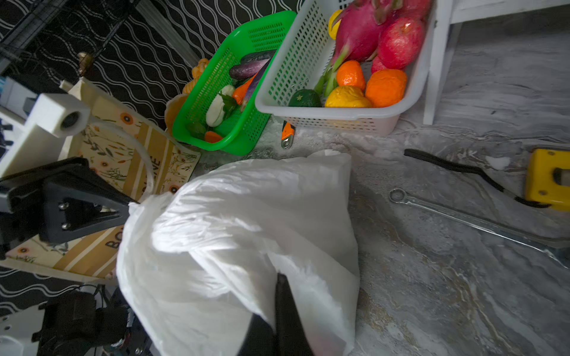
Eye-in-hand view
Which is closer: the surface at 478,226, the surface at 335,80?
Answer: the surface at 478,226
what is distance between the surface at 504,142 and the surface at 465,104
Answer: approx. 2.8 inches
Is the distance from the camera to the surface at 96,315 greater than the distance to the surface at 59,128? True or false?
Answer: true
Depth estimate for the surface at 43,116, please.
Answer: approx. 6.8 inches
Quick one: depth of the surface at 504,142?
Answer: approx. 10.0 inches
